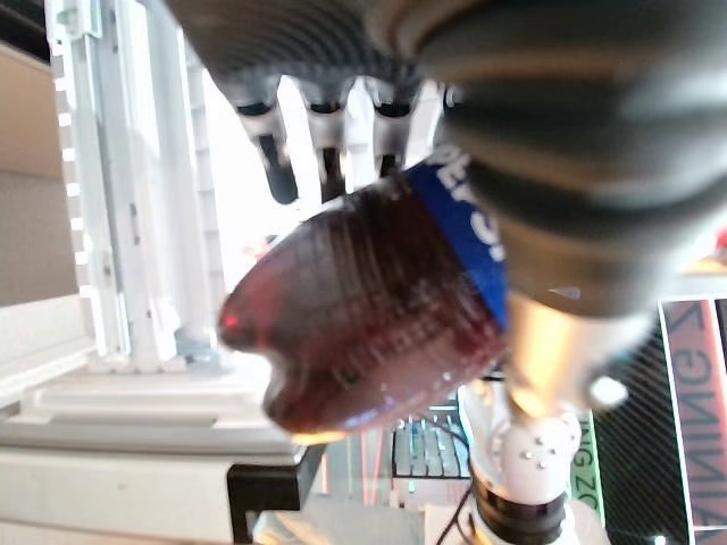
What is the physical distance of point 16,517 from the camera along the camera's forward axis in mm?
237

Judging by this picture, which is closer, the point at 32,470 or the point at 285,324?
the point at 285,324

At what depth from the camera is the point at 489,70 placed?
0.05 metres

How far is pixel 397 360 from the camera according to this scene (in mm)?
88

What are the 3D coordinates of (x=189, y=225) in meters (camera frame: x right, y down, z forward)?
(-0.152, -0.058, 0.301)

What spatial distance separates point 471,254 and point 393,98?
7.0 centimetres

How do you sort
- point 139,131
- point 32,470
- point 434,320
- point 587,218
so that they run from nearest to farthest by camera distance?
point 587,218 < point 434,320 < point 32,470 < point 139,131

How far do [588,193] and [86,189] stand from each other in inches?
15.62

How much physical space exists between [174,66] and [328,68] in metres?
0.32

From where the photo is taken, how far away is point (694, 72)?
1.75 inches

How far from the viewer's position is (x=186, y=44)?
1.003 ft

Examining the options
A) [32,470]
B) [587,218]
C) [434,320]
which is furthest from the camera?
[32,470]

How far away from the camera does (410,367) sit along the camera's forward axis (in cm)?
8.9

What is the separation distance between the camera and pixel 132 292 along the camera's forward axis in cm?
31.1

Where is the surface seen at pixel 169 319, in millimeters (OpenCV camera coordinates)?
(-167, 21, 299)

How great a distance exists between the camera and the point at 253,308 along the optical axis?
0.10 m

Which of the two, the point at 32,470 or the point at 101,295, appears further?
the point at 101,295

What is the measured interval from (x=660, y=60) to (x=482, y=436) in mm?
229

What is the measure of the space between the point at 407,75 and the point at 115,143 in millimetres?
347

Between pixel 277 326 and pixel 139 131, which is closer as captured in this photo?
pixel 277 326

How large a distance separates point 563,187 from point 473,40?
2.5 centimetres

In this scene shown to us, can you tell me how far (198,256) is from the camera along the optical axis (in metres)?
0.30

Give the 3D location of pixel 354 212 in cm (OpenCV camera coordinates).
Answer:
(-0.4, -2.2, 9.5)
